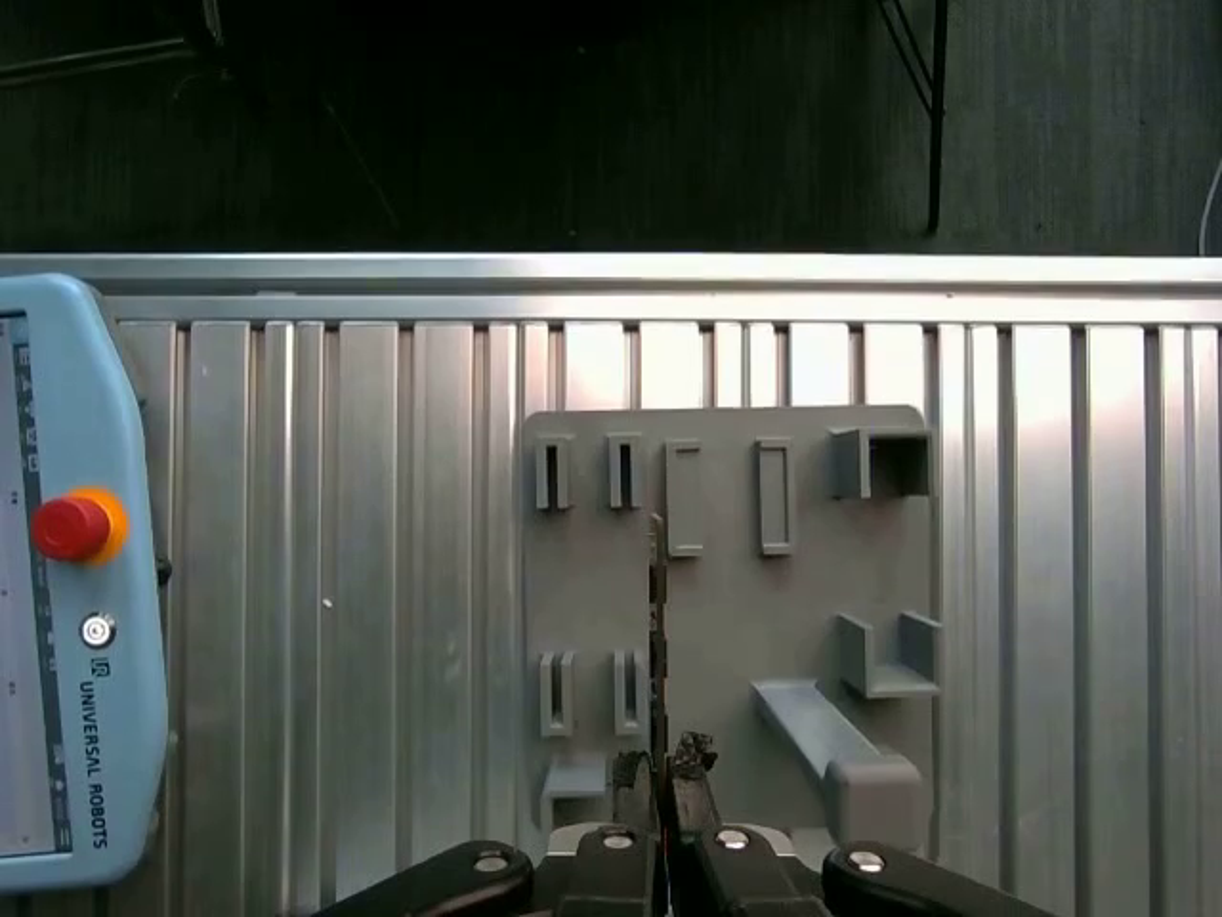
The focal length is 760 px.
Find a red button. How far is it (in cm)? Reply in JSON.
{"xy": [69, 526], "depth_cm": 33.6}
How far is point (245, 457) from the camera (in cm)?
39.6
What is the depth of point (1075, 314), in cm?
40.0
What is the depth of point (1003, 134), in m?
1.24
